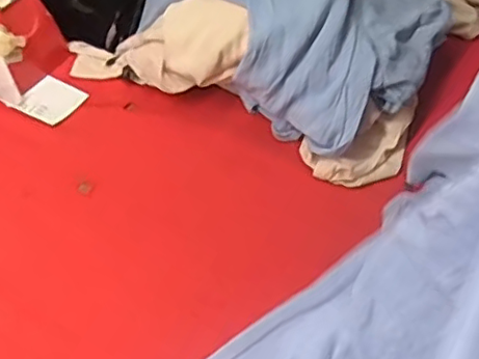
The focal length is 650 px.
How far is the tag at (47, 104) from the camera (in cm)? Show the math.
Edges: (15, 109), (88, 96)
Real size ≈ 7.4 cm
Apparent size = √((88 - 15)² + (109 - 96)²) = 74 px
Distance from the camera = focal length · real size / apparent size = 650 · 7.4 / 74 = 65.0 cm
